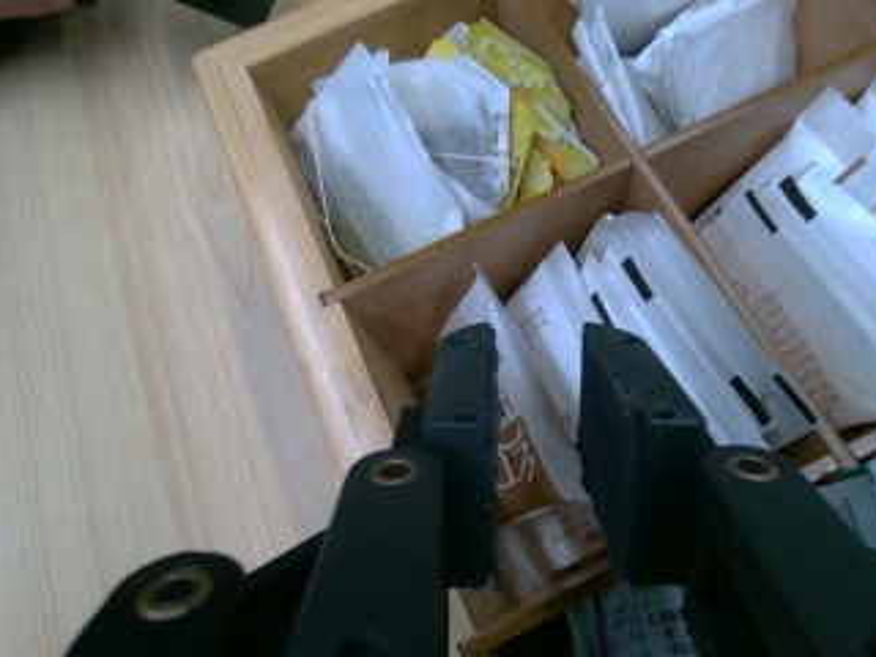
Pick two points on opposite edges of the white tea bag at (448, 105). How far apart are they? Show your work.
Physical size ≈ 2.8 cm
Opposite edges: (448, 58), (448, 173)
Size in the image = 173 − 58 = 115 px
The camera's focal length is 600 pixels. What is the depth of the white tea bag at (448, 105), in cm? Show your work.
Distance = focal length × physical size ÷ size in the image = 600 × 2.8 ÷ 115 = 14.6 cm
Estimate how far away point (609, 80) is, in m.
0.14
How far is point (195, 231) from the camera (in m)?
0.22
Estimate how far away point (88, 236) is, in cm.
22.8
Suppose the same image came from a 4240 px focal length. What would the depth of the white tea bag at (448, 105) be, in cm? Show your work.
Distance = focal length × physical size ÷ size in the image = 4240 × 2.8 ÷ 115 = 103.2 cm
